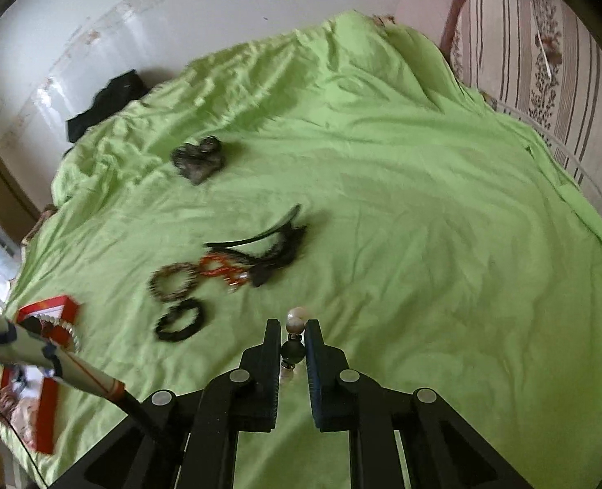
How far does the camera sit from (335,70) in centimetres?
36.5

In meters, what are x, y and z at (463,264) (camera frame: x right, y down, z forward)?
(0.144, 0.015, 0.188)

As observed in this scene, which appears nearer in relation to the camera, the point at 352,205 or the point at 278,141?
the point at 352,205

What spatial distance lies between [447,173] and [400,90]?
7.32 inches

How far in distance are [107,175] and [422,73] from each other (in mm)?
736

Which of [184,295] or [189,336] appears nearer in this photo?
[189,336]

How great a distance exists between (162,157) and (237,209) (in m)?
0.309

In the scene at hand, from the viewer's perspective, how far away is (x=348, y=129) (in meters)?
0.353

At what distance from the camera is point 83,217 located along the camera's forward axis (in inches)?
17.87

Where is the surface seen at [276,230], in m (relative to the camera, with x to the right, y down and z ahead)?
(-0.026, -0.014, 0.258)

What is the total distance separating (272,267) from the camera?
239mm

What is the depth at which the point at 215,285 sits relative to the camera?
0.816 feet

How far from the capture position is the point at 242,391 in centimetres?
6.5

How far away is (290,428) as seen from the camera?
0.139m

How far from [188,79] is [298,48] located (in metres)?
0.238

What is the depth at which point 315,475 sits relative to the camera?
113 millimetres

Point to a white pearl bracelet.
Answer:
(296, 321)

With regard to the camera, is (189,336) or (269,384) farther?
(189,336)
